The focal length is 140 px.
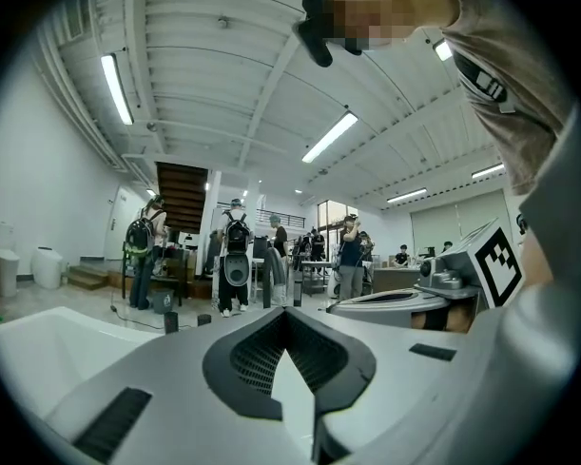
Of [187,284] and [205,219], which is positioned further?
[205,219]

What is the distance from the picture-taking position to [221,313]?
5.728ft

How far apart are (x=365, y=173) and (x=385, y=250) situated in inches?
141.82

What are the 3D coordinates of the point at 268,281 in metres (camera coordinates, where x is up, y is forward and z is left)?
(-0.159, 0.444, 0.070)

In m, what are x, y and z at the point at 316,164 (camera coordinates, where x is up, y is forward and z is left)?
(1.525, 3.041, -0.583)

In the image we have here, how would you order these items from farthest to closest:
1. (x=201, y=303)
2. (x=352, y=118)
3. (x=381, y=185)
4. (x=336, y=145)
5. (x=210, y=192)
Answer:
(x=381, y=185) > (x=210, y=192) > (x=336, y=145) > (x=201, y=303) > (x=352, y=118)

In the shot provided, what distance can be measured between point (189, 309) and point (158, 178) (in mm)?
3124

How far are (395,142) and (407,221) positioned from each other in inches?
147.16

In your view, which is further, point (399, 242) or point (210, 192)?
point (399, 242)

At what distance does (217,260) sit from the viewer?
2.02 metres

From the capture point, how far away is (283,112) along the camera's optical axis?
1.78 metres

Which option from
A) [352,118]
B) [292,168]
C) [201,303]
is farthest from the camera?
[292,168]

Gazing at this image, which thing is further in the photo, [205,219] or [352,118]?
[205,219]

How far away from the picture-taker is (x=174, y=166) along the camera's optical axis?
2594mm

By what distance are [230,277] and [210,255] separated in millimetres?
1361

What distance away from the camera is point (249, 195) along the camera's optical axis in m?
2.98

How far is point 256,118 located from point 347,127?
50.56 inches

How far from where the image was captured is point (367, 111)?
63.26 inches

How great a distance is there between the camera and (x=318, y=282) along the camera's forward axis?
3.45m

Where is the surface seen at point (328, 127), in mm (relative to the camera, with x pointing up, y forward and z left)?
(1717, 2015, -631)

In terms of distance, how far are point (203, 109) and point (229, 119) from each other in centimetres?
44.8

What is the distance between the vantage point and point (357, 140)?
2.22 m

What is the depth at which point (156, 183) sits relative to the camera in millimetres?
3133
